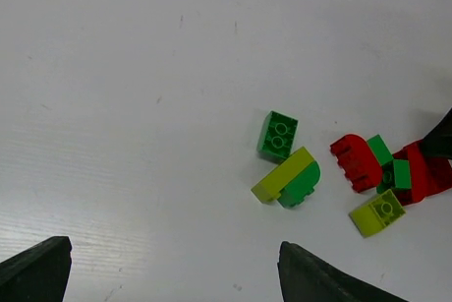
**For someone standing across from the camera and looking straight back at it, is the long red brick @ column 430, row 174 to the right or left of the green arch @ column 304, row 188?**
Left

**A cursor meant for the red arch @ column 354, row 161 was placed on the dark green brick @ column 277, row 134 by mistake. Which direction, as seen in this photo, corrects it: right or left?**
Right

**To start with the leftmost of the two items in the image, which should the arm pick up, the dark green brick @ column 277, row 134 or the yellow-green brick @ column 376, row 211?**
The dark green brick

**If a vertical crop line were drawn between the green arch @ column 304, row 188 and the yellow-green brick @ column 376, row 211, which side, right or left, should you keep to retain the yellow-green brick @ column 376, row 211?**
Right

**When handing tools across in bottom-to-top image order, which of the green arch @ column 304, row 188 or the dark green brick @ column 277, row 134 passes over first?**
The green arch

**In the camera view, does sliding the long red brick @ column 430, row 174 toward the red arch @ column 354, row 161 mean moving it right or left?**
Left

